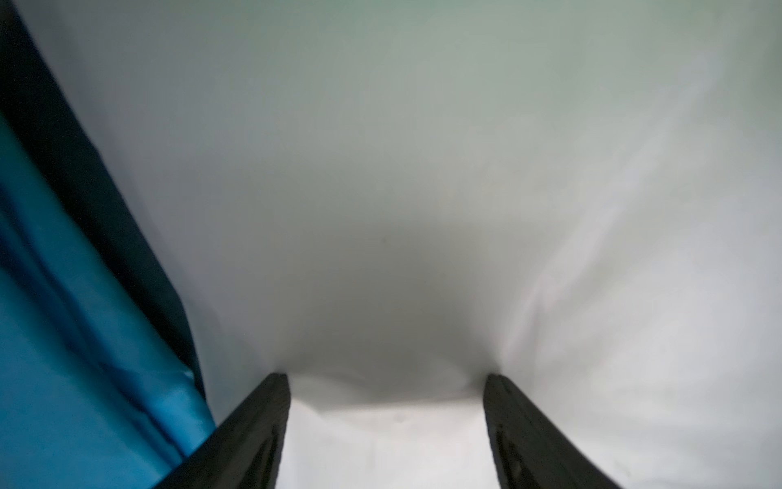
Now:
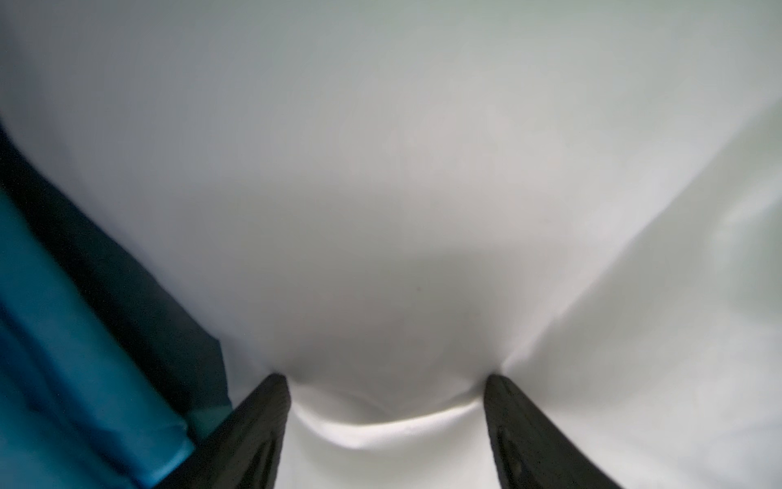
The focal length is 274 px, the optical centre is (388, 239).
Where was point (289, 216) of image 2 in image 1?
[258, 188]
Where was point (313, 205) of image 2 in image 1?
[277, 178]
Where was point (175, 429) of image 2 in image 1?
[181, 375]
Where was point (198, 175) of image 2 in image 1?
[184, 158]
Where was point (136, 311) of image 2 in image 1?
[144, 275]
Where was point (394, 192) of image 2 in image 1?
[344, 162]
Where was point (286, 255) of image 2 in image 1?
[260, 222]
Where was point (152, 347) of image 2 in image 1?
[159, 306]
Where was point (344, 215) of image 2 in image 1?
[304, 185]
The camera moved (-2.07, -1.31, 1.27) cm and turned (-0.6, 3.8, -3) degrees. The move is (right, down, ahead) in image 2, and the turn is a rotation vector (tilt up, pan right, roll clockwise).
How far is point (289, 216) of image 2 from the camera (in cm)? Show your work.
In image 1: (258, 188)
Lens distortion: small
With the camera's turn undone = (258, 188) rotated by (0.6, -3.8, 3) degrees = (238, 176)
Shift in x = 238 - 289 = -51 px
Pixels from centre = 238 - 388 = -150 px
Depth = (focal length · move right - pixels from centre · move ahead) / shift = (274 · (-2.07) - (-150) · 1.27) / (-51) = (-567.18 - (-190.5)) / (-51) = -376.68 / (-51) = 7.4 cm
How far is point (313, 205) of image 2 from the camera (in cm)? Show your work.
In image 1: (277, 178)
Lens distortion: small
With the camera's turn undone = (277, 178) rotated by (0.6, -3.8, 3) degrees = (258, 167)
Shift in x = 258 - 313 = -55 px
Pixels from centre = 258 - 388 = -130 px
Depth = (focal length · move right - pixels from centre · move ahead) / shift = (274 · (-2.07) - (-130) · 1.27) / (-55) = (-567.18 - (-165.1)) / (-55) = -402.08 / (-55) = 7.3 cm
